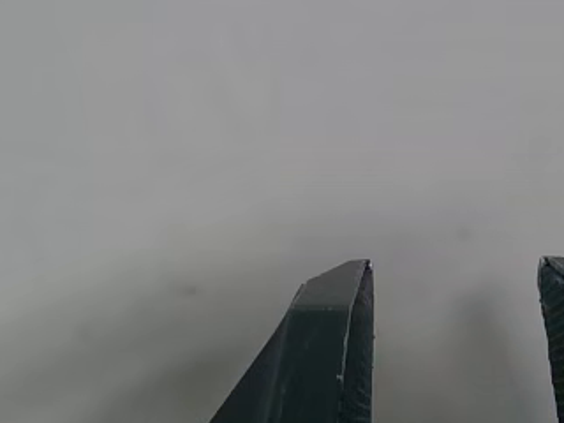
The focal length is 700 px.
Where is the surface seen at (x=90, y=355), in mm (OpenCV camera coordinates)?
(-32, 25, 126)

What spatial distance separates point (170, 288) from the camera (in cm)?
13.3

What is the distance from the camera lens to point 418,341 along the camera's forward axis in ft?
0.355

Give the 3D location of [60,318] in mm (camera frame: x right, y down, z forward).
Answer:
(-40, 19, 134)

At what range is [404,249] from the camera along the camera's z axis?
0.415 ft

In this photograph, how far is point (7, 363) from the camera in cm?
12.9

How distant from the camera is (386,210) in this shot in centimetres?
13.5

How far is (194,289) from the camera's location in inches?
5.19

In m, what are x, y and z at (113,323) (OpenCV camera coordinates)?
(-0.030, 0.020, 0.130)

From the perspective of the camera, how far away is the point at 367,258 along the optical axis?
0.415 feet

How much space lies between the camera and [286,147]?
0.155 metres

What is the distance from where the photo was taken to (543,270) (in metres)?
0.108
